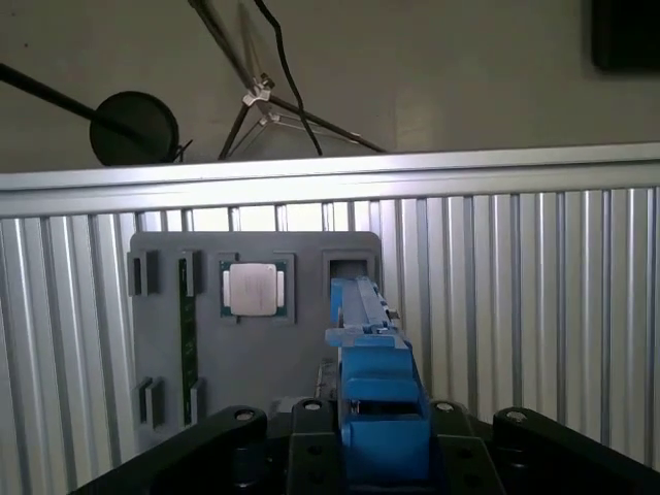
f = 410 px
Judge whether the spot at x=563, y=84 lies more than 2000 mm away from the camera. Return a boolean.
False
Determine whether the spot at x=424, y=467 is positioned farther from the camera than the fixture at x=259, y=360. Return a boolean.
False
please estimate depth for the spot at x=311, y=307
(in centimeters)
33.6 cm.
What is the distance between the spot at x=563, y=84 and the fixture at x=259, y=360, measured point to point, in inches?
47.9 in.
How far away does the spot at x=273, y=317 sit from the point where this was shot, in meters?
0.334 m.
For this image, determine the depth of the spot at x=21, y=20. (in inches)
43.2 in.
